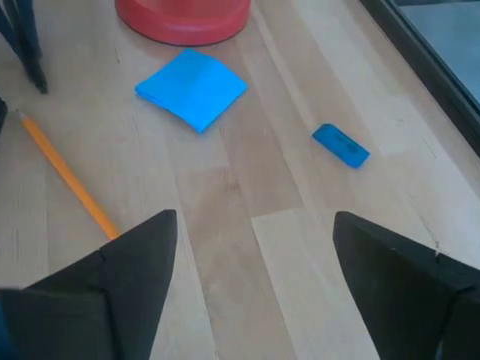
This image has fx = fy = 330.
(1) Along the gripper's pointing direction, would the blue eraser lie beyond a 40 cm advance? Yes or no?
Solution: no
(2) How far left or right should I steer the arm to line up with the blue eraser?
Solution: right 9.2 cm
